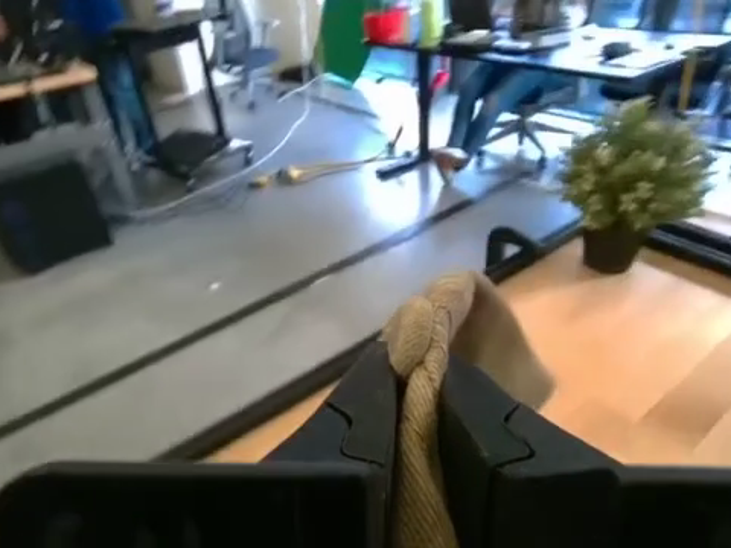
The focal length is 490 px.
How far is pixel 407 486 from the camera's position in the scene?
0.07 meters

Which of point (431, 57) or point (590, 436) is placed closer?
point (590, 436)

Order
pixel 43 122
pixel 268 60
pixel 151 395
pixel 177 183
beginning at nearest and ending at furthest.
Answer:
1. pixel 151 395
2. pixel 43 122
3. pixel 177 183
4. pixel 268 60

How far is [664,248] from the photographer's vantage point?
746mm

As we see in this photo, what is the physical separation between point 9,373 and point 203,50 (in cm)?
225.3

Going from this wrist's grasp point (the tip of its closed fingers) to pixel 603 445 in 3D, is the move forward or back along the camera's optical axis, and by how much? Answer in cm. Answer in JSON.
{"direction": "forward", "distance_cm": 37.1}

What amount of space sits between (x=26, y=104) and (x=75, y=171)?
469 millimetres

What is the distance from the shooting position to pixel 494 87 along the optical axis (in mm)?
2835

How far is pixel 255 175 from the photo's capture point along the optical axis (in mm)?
3233

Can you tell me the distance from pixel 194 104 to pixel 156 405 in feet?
9.81

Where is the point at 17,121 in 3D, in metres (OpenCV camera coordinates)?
(-1.829, -0.805, 2.494)

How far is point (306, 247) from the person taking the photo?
8.109 ft

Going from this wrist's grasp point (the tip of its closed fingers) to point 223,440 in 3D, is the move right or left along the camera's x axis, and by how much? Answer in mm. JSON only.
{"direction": "left", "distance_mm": 151}

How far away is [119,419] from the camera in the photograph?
1622mm

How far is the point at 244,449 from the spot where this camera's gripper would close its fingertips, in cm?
43.4

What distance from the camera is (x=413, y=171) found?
317.1 cm

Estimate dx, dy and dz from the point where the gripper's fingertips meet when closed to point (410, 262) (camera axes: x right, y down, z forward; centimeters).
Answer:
(20.1, -7.3, 221.1)

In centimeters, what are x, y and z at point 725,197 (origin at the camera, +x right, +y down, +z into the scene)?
(180.8, -38.7, 254.1)

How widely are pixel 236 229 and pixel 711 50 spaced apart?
7.328 feet

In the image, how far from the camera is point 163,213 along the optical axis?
289.9cm

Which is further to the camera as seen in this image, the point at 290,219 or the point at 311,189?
the point at 311,189

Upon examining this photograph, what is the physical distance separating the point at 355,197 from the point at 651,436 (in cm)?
253.3

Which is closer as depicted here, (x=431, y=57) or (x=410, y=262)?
(x=410, y=262)

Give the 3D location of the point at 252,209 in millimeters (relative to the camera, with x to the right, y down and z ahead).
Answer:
(-666, -378, 2861)

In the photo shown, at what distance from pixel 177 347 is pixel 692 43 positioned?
7.721 feet

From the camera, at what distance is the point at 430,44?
240.1 centimetres

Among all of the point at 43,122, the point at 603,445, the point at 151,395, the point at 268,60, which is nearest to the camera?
the point at 603,445
